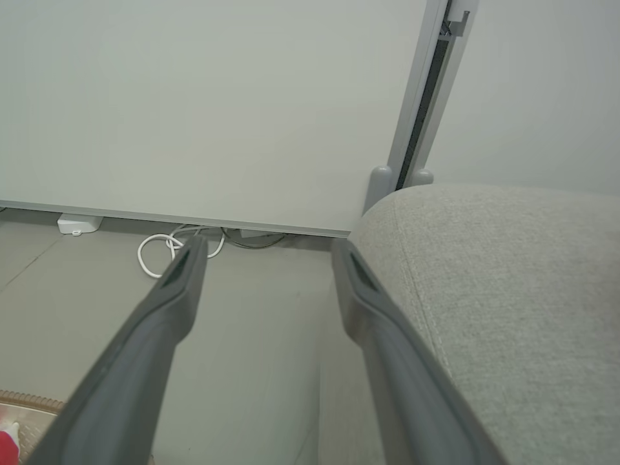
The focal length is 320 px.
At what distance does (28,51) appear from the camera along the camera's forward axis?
1.630 ft

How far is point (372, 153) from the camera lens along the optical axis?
0.617 metres

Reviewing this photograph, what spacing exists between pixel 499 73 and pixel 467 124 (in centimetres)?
8.8

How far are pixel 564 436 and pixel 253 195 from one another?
1.978 feet

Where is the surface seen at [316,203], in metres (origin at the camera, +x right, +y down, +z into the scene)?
(0.012, -0.061, 0.682)

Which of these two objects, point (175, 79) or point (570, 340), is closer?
point (570, 340)

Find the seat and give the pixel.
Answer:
(506, 271)

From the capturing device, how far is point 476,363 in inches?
6.79

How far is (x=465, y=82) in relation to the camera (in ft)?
1.780

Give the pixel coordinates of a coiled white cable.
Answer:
(173,247)

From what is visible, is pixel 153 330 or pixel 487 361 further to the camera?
pixel 487 361

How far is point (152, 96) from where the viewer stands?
1.803 ft

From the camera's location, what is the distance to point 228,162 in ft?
2.055

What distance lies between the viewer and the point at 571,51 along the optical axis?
510 millimetres

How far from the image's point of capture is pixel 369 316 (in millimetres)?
78

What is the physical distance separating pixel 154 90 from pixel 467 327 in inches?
23.74

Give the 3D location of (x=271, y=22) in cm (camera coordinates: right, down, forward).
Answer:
(-6.1, -33.3, 48.9)

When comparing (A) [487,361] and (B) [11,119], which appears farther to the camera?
(B) [11,119]

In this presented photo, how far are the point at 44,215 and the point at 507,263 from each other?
102.0cm
